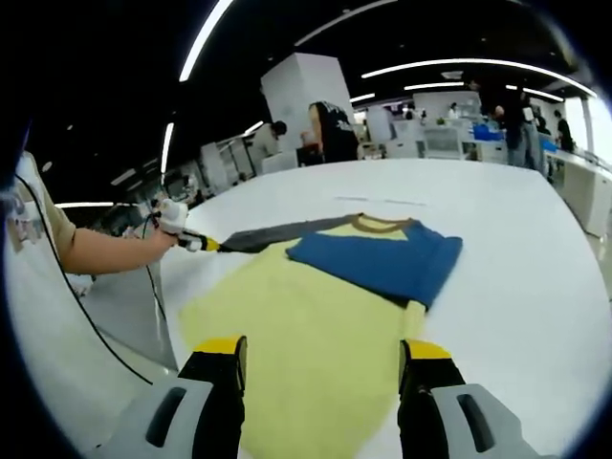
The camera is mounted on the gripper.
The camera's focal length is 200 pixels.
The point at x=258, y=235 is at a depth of 21 inches.
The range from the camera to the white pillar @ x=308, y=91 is 99 inches.
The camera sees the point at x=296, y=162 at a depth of 75 inches.
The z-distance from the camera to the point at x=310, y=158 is 106 inches.
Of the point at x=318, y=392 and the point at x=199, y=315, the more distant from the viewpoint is the point at x=199, y=315.
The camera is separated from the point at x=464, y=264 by 9 inches.
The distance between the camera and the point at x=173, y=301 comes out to 14 inches.
